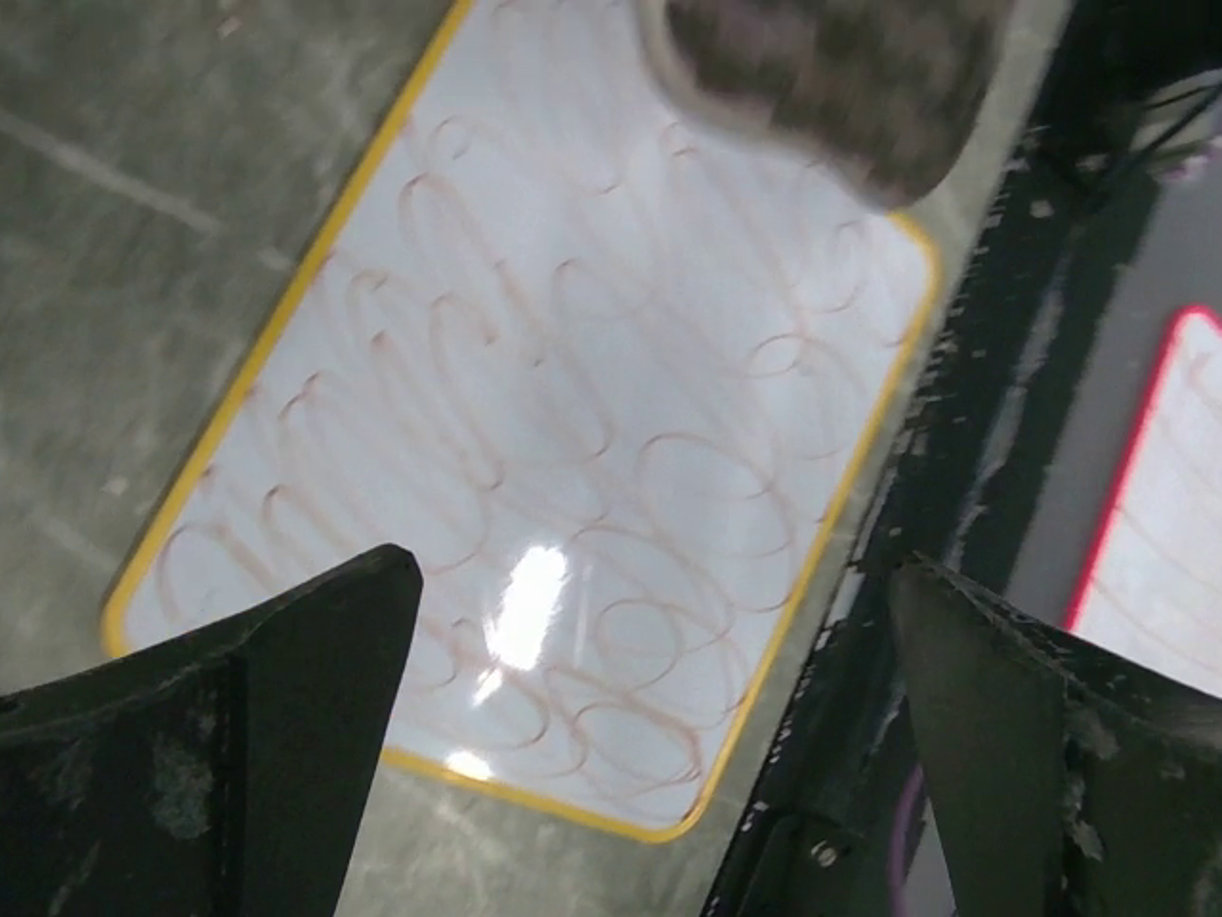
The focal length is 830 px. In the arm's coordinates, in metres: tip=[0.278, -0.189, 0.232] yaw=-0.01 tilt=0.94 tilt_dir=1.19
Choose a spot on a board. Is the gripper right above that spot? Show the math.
Board: at (569, 373)
Where the gripper would land: (438, 484)
Error right in the image ≈ 0.058 m
Error up in the image ≈ 0.050 m
Image right, in the arm's axes = (cos(yaw), sin(yaw)) = (cos(-0.01), sin(-0.01)) = (1.000, -0.010)
Image up, in the arm's axes = (-sin(yaw), cos(yaw)) = (0.010, 1.000)
Move = error right × image right + error up × image up = 0.058 × (1.000, -0.010) + 0.050 × (0.010, 1.000) = (0.059, 0.049) m
Target = tip + move = (0.278, -0.189) + (0.059, 0.049) = (0.337, -0.140) m
Length of the move = √(0.059² + 0.049²) = 0.077 m
Lined up (within 0.02 m)? 0.077 ≥ 0.02, so no
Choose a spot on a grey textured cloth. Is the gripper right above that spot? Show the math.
Grey textured cloth: at (856, 75)
Where the gripper would land: (438, 484)
Error right in the image ≈ 0.068 m
Error up in the image ≈ 0.113 m
Image right, in the arm's axes = (cos(yaw), sin(yaw)) = (cos(-0.01), sin(-0.01)) = (1.000, -0.010)
Image up, in the arm's axes = (-sin(yaw), cos(yaw)) = (0.010, 1.000)
Move = error right × image right + error up × image up = 0.068 × (1.000, -0.010) + 0.113 × (0.010, 1.000) = (0.069, 0.112) m
Target = tip + move = (0.278, -0.189) + (0.069, 0.112) = (0.347, -0.077) m
Length of the move = √(0.069² + 0.112²) = 0.132 m
Lined up (within 0.02 m)? 0.132 ≥ 0.02, so no
